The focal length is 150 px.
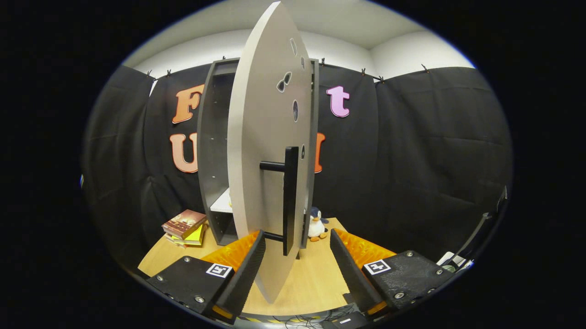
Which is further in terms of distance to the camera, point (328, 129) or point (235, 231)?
point (328, 129)

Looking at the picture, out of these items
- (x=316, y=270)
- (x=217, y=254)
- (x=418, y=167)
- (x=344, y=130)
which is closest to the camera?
(x=217, y=254)

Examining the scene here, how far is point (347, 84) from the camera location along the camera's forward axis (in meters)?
0.968

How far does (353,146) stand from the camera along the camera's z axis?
3.496 ft

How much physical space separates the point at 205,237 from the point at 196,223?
0.400 ft

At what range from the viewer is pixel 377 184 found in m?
1.097

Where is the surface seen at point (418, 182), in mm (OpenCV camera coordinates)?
(809, 93, 754)

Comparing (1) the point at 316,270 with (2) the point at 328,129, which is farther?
(2) the point at 328,129

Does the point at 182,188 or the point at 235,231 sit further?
the point at 182,188

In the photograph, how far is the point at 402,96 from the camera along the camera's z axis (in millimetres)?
797

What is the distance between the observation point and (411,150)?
0.809 meters

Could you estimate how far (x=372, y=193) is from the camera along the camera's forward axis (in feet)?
3.724

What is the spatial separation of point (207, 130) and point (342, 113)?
929 millimetres

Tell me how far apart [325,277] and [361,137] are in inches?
42.16

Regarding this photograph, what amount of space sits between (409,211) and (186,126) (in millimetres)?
1692

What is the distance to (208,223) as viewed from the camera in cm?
77.6

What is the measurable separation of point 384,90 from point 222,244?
1617 millimetres

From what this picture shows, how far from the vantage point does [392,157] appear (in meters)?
0.966

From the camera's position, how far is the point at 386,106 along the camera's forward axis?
95.7 centimetres

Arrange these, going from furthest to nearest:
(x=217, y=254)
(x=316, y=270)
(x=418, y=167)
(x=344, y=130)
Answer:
(x=344, y=130) → (x=418, y=167) → (x=316, y=270) → (x=217, y=254)

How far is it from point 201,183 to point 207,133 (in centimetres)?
20.0

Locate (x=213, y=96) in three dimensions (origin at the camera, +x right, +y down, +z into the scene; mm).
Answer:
(-308, -316, 428)

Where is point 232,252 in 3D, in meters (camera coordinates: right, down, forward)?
(-0.052, 0.077, 0.096)
